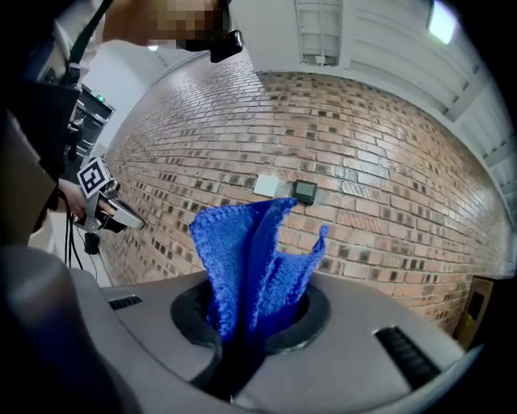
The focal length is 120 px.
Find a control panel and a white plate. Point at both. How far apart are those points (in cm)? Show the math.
Control panel: at (305, 192), depth ≈ 45.8 cm
White plate: at (266, 186), depth ≈ 50.7 cm
Offset in the image plane ≈ 15.3 cm
Depth offset = 50.7 - 45.8 = 4.9 cm
Total distance = √(offset in the image plane² + depth offset²) = √(15.3² + 4.9²) = 16.1 cm
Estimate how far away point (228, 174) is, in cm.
57.7
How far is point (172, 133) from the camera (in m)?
0.81
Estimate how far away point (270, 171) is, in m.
0.53
